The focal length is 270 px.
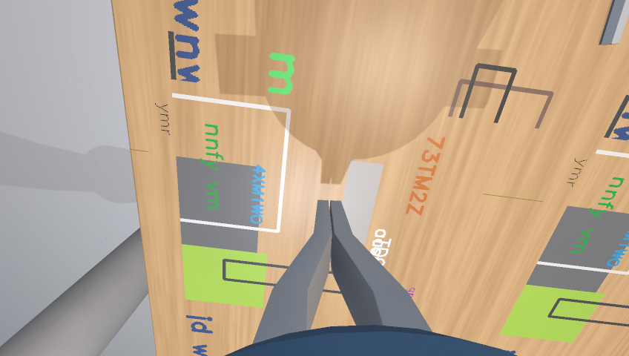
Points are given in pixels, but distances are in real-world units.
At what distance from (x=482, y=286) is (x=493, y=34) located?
163 millimetres

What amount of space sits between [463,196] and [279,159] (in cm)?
11.7

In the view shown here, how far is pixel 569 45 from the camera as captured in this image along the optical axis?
13.5 cm

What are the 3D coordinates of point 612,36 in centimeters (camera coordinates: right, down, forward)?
(14.3, -6.8, 12.8)

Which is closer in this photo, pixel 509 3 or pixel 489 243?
pixel 509 3

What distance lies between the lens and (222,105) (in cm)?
14.9

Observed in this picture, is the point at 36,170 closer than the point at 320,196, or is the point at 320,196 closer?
the point at 320,196

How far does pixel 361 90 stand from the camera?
0.476 feet

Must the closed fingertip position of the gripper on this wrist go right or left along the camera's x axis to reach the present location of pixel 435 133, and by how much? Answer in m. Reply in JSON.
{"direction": "right", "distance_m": 0.062}

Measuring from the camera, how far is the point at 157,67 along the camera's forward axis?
0.143 metres

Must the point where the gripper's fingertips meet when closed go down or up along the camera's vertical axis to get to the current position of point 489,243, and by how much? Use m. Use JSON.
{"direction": "down", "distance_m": 0.024}

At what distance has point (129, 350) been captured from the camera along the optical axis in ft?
3.686

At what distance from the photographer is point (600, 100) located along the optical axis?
0.144 m

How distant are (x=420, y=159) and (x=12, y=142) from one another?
1.167 metres

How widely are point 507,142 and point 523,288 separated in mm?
113

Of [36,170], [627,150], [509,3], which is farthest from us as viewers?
[36,170]

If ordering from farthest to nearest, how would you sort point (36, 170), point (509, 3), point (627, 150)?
point (36, 170)
point (627, 150)
point (509, 3)

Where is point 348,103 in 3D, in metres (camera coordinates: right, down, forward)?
(0.019, -0.041, 0.147)

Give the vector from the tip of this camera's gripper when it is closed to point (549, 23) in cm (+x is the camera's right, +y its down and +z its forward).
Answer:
(10.9, -9.6, -0.5)

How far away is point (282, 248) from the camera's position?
0.183m

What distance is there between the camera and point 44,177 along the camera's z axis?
84.2 cm

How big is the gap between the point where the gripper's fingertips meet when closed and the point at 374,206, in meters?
0.045

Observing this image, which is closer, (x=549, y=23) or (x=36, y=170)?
(x=549, y=23)

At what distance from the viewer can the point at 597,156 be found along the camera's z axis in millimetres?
156

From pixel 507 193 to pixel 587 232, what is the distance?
0.064m

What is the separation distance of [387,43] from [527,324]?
230 mm

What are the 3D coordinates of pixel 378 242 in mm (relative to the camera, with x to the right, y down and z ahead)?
(43, 43, 180)
